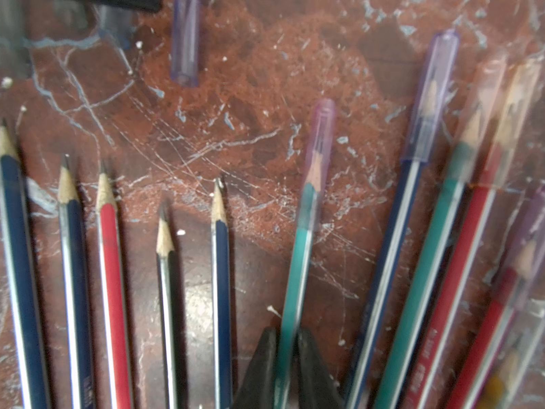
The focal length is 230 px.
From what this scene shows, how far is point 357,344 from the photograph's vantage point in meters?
0.092

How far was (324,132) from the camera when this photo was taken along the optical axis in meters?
0.095

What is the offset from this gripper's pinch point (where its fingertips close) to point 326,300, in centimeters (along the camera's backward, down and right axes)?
(-0.1, -1.4, 1.7)

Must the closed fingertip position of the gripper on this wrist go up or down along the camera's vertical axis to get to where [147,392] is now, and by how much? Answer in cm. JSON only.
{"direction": "down", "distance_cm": 2.5}

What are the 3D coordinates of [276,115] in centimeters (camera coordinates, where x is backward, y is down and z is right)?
(-9.7, -3.5, 0.2)

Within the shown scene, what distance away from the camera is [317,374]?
67 millimetres

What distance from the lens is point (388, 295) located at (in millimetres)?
90

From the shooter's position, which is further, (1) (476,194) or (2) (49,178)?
(2) (49,178)

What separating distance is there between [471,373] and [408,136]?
90mm

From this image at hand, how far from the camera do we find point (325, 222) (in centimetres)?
9.5

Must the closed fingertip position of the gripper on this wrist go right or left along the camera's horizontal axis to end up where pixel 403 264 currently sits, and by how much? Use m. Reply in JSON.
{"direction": "right", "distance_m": 0.049}

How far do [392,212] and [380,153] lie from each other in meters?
0.023

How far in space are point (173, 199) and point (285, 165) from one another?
5.0 cm

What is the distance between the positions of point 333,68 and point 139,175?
9.2 centimetres

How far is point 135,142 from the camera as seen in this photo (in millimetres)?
102

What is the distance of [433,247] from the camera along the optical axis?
85mm

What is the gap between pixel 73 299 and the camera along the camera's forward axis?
0.323ft

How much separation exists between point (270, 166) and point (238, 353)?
75mm

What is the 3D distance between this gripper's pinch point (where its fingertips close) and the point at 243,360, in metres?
0.021

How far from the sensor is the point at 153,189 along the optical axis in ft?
0.333

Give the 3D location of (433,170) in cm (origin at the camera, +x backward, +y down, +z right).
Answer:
(-9.2, -1.3, 6.7)

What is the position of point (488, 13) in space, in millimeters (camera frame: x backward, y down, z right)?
(-89, -72, 88)

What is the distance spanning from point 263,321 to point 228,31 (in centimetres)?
11.4

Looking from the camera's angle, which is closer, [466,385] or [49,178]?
[466,385]
